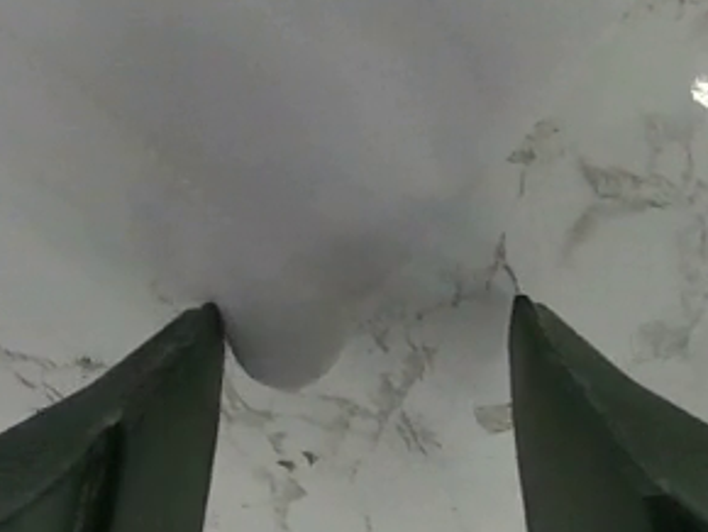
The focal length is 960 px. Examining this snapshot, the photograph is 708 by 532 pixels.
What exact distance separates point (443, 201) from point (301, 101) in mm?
27

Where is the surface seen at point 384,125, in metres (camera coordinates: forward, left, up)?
(0.142, -0.005, 0.021)

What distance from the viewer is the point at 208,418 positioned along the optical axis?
13.7 centimetres

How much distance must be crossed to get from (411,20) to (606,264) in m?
0.05

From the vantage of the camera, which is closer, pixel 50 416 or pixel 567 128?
pixel 50 416

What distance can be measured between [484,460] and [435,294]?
0.04 m

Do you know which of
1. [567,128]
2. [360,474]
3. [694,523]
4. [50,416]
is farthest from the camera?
[360,474]

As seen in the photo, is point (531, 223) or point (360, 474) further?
point (360, 474)

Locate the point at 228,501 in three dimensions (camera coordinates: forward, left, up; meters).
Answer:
(0.192, 0.025, -0.046)

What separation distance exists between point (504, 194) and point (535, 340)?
27 mm

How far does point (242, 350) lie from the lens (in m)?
0.17

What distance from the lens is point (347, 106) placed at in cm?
14.2

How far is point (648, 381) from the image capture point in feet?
0.52

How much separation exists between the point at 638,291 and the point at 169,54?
8.1 centimetres

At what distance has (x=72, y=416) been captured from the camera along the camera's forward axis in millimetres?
100

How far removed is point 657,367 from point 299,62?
77 mm

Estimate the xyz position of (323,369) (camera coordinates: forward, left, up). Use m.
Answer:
(0.170, 0.005, -0.018)

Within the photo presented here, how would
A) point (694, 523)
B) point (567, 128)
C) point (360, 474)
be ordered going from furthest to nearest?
point (360, 474)
point (567, 128)
point (694, 523)

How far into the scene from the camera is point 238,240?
0.16 metres

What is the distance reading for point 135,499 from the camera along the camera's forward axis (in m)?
0.10

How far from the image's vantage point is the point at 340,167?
5.81 inches

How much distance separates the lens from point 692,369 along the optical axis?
0.16 metres
